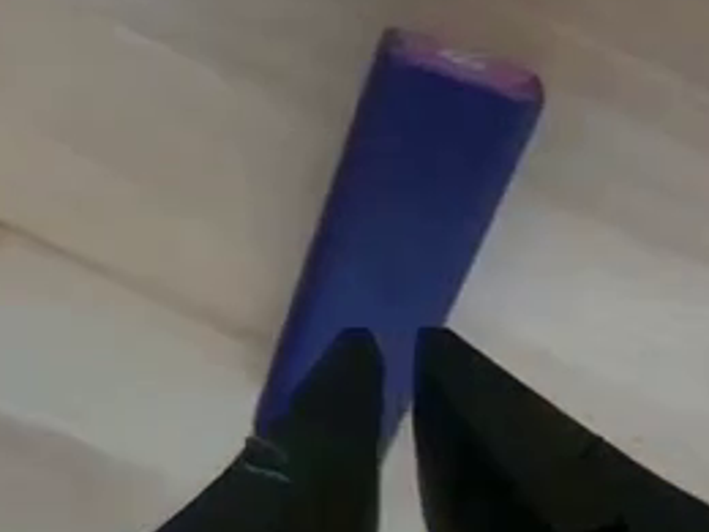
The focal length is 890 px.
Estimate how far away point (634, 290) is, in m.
0.15
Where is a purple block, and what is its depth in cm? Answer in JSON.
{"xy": [451, 102], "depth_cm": 12.5}
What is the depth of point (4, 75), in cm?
15.1
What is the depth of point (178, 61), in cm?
14.4
